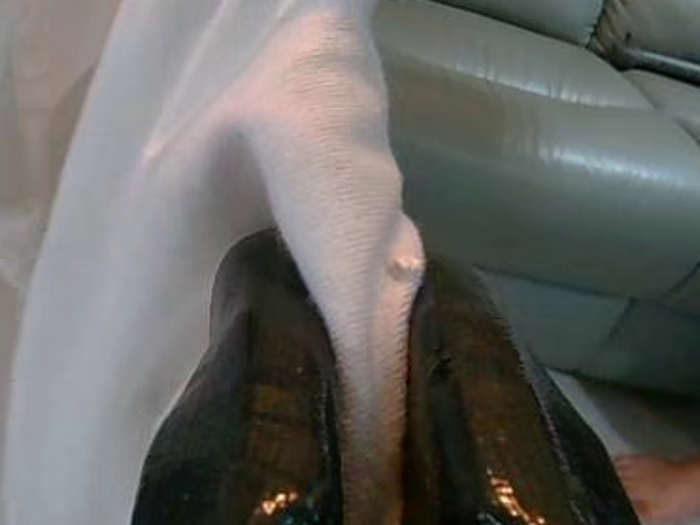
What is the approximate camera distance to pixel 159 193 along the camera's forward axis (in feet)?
0.34

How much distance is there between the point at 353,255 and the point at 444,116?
84.7cm

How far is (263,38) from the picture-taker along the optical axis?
0.10m

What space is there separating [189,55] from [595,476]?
0.284 ft

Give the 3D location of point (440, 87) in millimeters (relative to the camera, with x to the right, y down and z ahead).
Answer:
(106, -208, 909)

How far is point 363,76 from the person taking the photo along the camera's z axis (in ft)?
0.29

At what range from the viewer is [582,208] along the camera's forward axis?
0.93 meters

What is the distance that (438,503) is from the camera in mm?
62

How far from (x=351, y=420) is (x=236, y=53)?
0.06 metres

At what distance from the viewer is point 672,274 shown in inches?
39.24

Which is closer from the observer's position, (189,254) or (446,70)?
(189,254)

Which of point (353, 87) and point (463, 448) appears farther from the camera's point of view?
point (353, 87)

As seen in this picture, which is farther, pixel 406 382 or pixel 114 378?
pixel 114 378

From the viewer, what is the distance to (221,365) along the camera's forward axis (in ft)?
0.22

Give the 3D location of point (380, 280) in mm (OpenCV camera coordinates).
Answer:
(3, 2, 75)

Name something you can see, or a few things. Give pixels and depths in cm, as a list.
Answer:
- white cloth (255, 97): 8.8 cm

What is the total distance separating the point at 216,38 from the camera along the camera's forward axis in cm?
11.2

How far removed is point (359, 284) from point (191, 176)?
33mm
